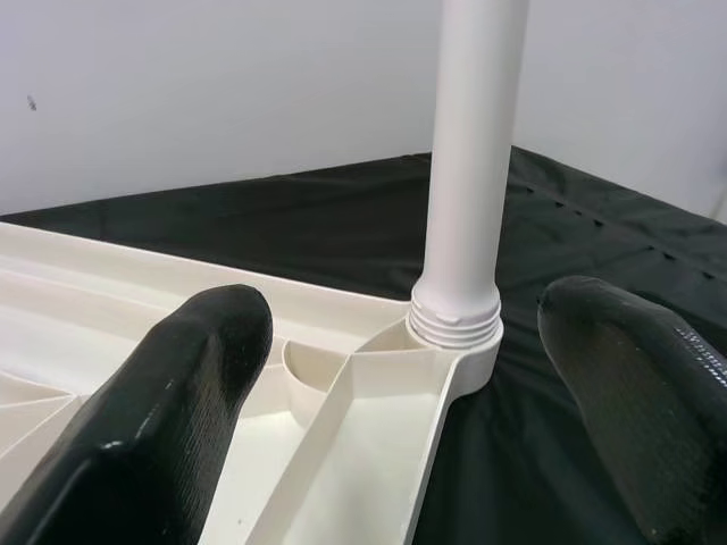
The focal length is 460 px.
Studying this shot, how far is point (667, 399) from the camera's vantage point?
2.50 inches

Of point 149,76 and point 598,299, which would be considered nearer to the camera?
point 598,299

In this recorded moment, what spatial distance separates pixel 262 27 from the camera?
0.49 meters

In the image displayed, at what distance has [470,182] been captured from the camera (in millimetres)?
229

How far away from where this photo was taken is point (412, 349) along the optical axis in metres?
0.25

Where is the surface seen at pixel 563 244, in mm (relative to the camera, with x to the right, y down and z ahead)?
(170, -22, 400)

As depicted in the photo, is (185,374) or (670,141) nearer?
(185,374)

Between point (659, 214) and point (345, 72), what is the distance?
1.235 ft

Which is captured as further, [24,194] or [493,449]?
[24,194]

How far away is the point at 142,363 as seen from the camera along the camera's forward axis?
65 mm

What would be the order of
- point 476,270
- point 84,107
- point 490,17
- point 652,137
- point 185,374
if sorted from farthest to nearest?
point 652,137 > point 84,107 > point 476,270 > point 490,17 > point 185,374

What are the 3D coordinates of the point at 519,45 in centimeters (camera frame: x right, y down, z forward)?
(6.7, -9.9, 20.4)

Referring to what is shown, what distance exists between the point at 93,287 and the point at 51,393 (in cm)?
10.8

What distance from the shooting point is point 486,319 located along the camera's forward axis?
10.19 inches

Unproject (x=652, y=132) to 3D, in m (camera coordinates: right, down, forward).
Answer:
(0.503, -0.244, 0.813)

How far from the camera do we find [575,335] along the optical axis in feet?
0.29

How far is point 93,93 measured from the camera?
0.46 meters

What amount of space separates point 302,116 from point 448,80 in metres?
0.38

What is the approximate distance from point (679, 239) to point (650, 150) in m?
0.51

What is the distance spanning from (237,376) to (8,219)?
48.8 centimetres

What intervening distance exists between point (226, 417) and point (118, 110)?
0.50 m

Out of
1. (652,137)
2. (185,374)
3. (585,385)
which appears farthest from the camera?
(652,137)

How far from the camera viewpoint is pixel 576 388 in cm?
8.9
